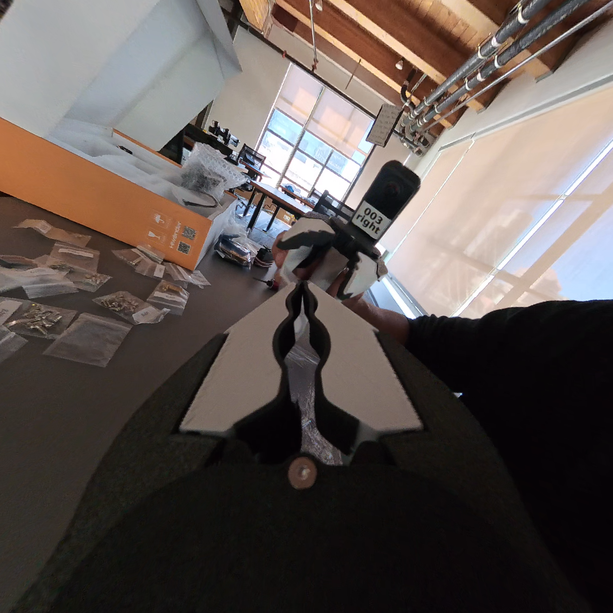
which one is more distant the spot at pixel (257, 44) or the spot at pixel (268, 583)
The spot at pixel (257, 44)
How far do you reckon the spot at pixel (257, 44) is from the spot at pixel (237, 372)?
7.115 metres
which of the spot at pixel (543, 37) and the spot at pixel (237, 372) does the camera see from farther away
The spot at pixel (543, 37)
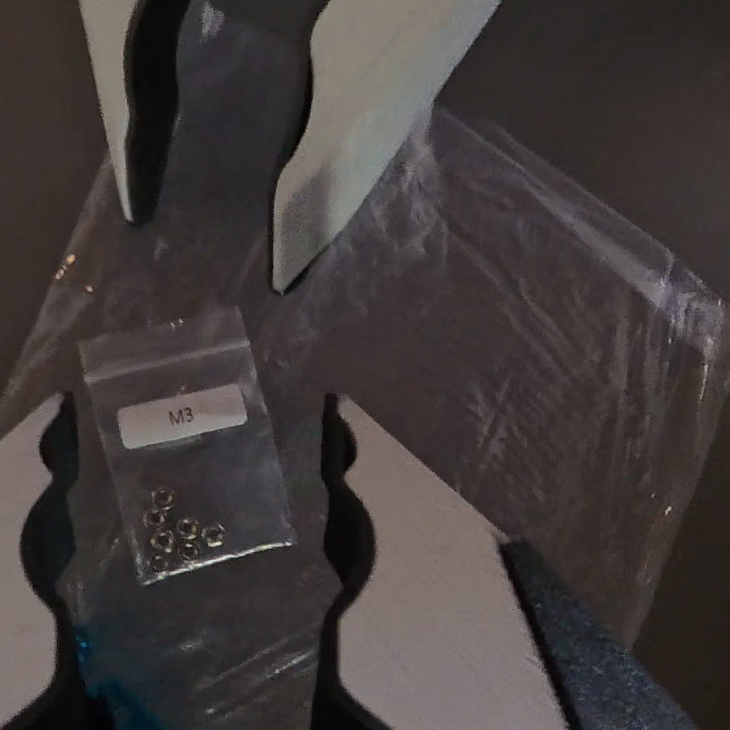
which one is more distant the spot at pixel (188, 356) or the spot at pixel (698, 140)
The spot at pixel (698, 140)
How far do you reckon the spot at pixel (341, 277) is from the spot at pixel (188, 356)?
0.045 metres
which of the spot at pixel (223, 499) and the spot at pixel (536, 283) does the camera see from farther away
The spot at pixel (536, 283)
